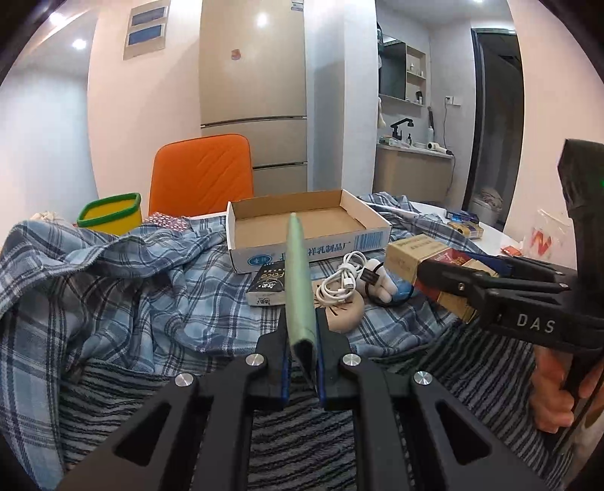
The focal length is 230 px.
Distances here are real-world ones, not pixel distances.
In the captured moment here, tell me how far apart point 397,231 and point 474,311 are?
31.7 cm

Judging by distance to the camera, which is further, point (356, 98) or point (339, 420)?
point (356, 98)

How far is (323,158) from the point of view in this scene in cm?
150.8

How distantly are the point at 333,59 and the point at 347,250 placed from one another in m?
1.403

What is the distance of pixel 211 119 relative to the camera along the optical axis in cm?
87.9

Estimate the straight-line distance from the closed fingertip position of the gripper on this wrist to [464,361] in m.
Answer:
0.143

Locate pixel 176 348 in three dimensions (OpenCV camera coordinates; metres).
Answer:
(-0.123, 0.091, 0.189)

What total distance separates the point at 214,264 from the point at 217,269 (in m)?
0.012

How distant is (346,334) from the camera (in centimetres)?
21.9

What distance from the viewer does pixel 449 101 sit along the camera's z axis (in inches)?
56.70

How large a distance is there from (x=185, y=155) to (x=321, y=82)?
3.906 feet

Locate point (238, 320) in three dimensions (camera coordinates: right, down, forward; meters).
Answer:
(-0.067, 0.069, 0.230)

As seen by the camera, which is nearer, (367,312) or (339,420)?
(339,420)

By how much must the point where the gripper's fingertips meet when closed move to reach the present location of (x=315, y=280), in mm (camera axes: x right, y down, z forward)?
(18, -2, 169)

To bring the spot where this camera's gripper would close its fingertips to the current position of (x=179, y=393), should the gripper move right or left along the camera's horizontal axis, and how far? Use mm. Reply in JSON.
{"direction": "left", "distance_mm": 35}

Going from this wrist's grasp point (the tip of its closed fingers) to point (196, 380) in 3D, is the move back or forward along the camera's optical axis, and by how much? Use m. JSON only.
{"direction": "back", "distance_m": 0.072}

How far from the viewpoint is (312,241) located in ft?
1.006

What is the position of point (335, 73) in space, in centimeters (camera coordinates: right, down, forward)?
(20.0, -110.4, 108.5)

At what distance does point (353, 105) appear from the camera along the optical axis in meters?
1.117

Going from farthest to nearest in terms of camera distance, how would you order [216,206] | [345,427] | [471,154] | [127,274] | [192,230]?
[471,154] → [216,206] → [192,230] → [127,274] → [345,427]

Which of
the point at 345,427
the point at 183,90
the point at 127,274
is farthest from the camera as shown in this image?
the point at 183,90

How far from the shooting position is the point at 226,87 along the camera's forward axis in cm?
81.7

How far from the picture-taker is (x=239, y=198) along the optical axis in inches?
25.58

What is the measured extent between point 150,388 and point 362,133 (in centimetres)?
145.6

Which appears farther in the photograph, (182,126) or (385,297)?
(182,126)

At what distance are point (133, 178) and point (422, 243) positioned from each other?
1.765 m

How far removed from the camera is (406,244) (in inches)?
7.00
